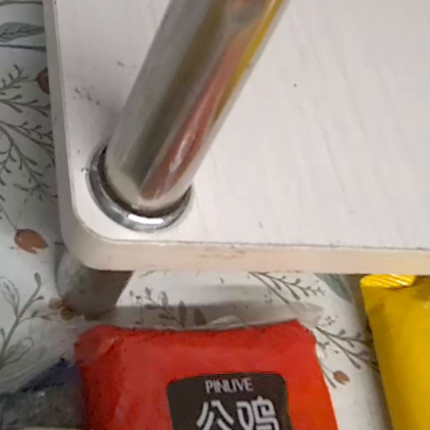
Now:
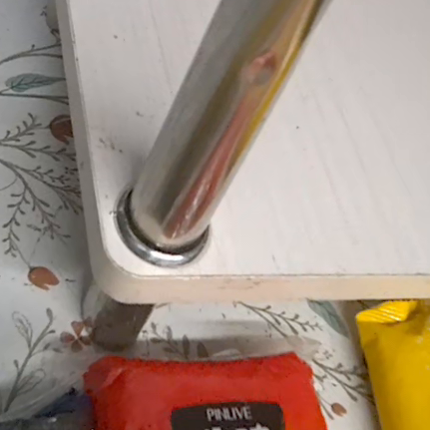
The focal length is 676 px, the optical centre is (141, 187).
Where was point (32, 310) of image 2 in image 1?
[19, 275]
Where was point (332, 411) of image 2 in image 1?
[335, 380]
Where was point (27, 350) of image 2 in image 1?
[14, 318]
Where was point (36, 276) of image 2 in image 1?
[23, 239]
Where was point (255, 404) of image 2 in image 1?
[257, 375]
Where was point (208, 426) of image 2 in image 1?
[206, 399]
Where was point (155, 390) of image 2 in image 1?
[150, 361]
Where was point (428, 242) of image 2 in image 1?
out of view
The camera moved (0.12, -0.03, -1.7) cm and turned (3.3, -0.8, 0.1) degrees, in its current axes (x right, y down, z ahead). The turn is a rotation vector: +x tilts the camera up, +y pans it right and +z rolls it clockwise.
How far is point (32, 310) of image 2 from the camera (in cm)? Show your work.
Match in image 1: (19, 275)
Lens distortion: small, but non-square pixels can throw off triangulation
Depth by eye: about 25.2 cm
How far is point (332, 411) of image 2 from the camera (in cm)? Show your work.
Match in image 1: (335, 380)
Lens distortion: small, but non-square pixels can throw off triangulation
Depth by eye: about 26.6 cm
